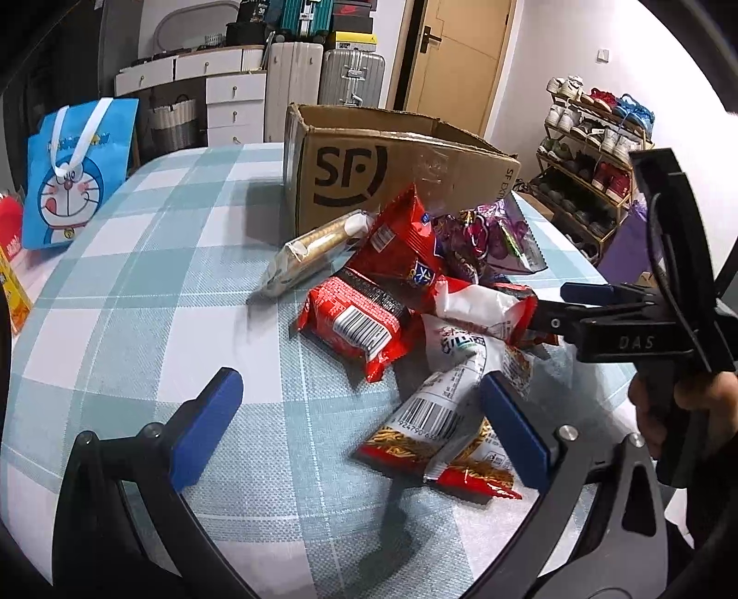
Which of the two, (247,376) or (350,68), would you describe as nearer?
(247,376)

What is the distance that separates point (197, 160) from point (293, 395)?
0.43 metres

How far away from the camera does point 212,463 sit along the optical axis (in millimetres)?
106

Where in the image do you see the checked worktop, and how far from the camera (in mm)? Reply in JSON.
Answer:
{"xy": [139, 295], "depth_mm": 169}

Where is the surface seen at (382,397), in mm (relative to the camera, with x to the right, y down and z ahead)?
(13, 60, 151)

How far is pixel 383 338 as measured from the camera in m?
0.15

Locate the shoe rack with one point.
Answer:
[595,152]

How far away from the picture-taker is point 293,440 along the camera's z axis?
12.5 cm

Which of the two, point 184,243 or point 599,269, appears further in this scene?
point 599,269

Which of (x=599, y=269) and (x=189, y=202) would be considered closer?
(x=189, y=202)

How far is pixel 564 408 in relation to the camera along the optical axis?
152mm

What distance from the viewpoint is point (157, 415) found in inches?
4.50

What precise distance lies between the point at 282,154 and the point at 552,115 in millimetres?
1701

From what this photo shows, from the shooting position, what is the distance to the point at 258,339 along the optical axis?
166 mm

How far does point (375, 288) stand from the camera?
0.570ft

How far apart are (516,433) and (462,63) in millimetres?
2504

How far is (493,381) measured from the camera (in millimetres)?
95

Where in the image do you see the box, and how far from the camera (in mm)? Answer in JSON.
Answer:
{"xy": [351, 175], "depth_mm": 192}

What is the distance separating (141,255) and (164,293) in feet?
0.22

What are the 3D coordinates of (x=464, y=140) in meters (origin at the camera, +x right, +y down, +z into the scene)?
(0.120, -0.170, 0.278)
